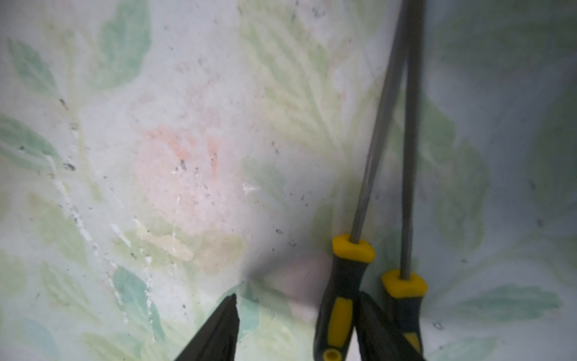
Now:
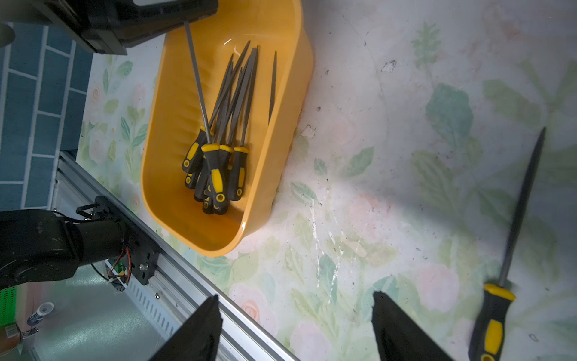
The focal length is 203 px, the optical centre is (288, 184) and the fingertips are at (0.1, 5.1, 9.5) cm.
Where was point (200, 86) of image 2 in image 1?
out of view
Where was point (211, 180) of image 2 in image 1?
out of view
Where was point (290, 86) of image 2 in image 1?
out of view
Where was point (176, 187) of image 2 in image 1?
out of view
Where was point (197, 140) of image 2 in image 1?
out of view
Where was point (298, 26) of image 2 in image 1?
out of view
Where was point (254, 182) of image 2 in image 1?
out of view
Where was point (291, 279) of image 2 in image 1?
[76, 320]
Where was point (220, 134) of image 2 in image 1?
out of view
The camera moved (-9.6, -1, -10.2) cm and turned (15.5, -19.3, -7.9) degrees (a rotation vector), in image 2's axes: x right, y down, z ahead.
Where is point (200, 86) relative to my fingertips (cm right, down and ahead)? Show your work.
Match in image 1: out of view, so can't triangulate
Estimated depth ≈ 21.4 cm
Right of the camera ≈ -9.4 cm
Down from the camera ≈ -9.6 cm
From the fingertips = (right, down, depth) - fingertips = (-9.4, -9.6, 21.4) - (0.1, 5.1, 9.5) = (-9.5, -14.7, 11.9) cm
Would closing now pinch that exact spot? no
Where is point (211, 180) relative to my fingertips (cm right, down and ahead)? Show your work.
Match in image 1: out of view, so can't triangulate
Estimated depth ≈ 23.9 cm
Right of the camera = (x - centre x) × depth / focal length = (211 - 288) × 23.9 / 203 = -9.1 cm
Down from the camera = (y - centre y) × depth / focal length = (180 - 184) × 23.9 / 203 = -0.5 cm
From the fingertips = (right, down, depth) - fingertips = (-9.1, -0.5, 23.9) - (0.1, 5.1, 9.5) = (-9.2, -5.6, 14.4) cm
Would closing now pinch that exact spot? no
